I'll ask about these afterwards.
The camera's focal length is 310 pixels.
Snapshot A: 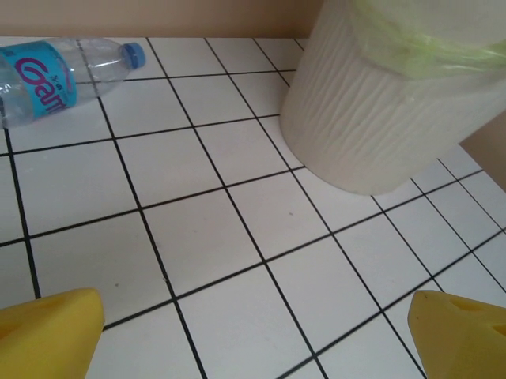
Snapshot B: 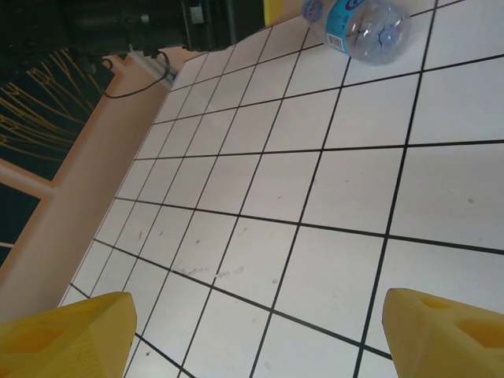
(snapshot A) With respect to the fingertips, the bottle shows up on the left side of the frame.
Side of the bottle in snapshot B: right.
